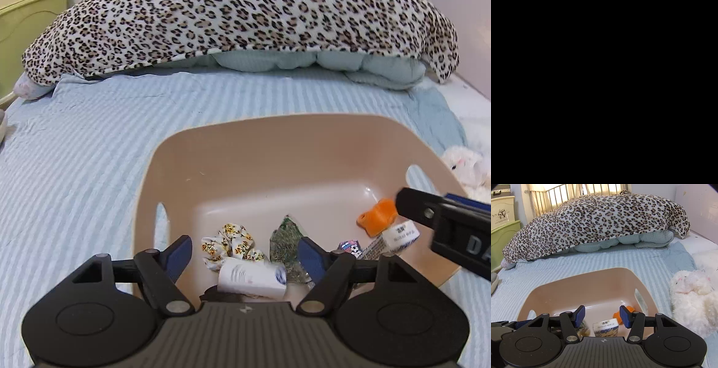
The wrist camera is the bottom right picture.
Depth comparison between point column 525, row 302 and point column 550, row 321: which is farther? point column 525, row 302
Figure out the depth difference between point column 549, row 204 and the closer printed box at column 606, row 327
No need to be exact. Spell it out. one hundred twenty centimetres
which one is more distant point column 565, row 213 or the white plush toy at column 693, row 294 point column 565, row 213
